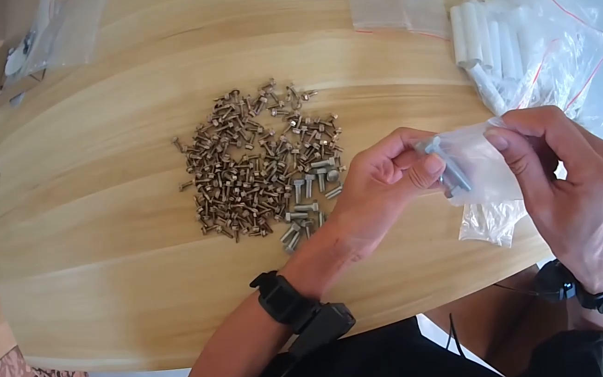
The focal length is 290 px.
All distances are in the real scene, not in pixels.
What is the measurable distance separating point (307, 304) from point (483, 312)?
696mm

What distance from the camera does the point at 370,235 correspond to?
236 mm

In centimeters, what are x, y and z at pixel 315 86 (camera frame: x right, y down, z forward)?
(1.2, -11.7, 31.1)

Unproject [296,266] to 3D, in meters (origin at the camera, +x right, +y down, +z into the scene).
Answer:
(-0.006, 0.070, 0.252)

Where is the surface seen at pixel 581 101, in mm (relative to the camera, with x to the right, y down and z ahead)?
(414, -154, 261)

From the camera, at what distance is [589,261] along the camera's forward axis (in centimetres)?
11.2

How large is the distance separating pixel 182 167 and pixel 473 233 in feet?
1.197

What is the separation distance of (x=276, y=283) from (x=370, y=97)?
0.232 m

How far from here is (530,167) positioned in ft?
0.415

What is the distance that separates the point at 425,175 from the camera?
0.714ft

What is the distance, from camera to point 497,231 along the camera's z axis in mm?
320

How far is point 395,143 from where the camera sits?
0.237 m

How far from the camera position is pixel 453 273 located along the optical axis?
1.074 feet

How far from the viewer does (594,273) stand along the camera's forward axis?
11.6 centimetres

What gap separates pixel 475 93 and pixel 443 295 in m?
0.288

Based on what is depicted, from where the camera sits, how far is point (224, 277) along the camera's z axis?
0.981ft
